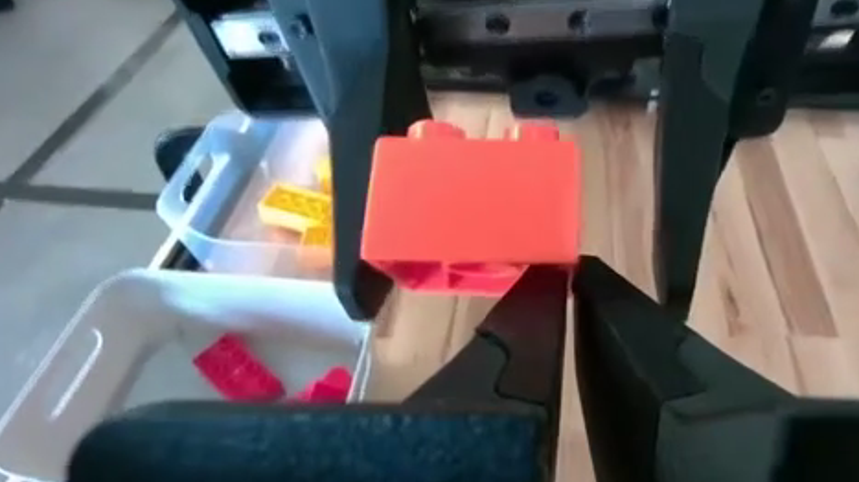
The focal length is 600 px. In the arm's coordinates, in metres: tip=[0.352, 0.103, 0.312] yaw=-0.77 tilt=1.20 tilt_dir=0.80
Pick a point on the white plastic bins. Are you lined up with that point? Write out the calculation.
White plastic bins: at (56, 383)
Where the gripper would land if lowered vertically: (574, 287)
Error right in the image ≈ -0.301 m
Error up in the image ≈ 0.123 m (measured parallel to the ground, though from here the point appears below the landing spot)
Image right, in the arm's axes = (cos(yaw), sin(yaw)) = (cos(-0.77), sin(-0.77)) = (0.718, -0.696)
Image up, in the arm's axes = (-sin(yaw), cos(yaw)) = (0.696, 0.718)
Move = error right × image right + error up × image up = -0.301 × (0.718, -0.696) + 0.123 × (0.696, 0.718) = (-0.131, 0.298) m
Goal = tip + move = (0.352, 0.103) + (-0.131, 0.298) = (0.221, 0.401) m
Distance to move = √((-0.131)² + 0.298²) = 0.326 m
Lined up (within 0.02 m)? 0.326 ≥ 0.02, so no
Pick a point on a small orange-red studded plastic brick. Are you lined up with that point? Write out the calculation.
Small orange-red studded plastic brick: at (473, 206)
Where the gripper would land if lowered vertically: (574, 287)
Error right in the image ≈ -0.018 m
Error up in the image ≈ 0.004 m
Image right, in the arm's axes = (cos(yaw), sin(yaw)) = (cos(-0.77), sin(-0.77)) = (0.718, -0.696)
Image up, in the arm's axes = (-sin(yaw), cos(yaw)) = (0.696, 0.718)
Move = error right × image right + error up × image up = -0.018 × (0.718, -0.696) + 0.004 × (0.696, 0.718) = (-0.010, 0.015) m
Goal = tip + move = (0.352, 0.103) + (-0.010, 0.015) = (0.342, 0.118) m
Distance to move = √((-0.010)² + 0.015²) = 0.018 m
Lined up (within 0.02 m)? 0.018 < 0.02, so yes
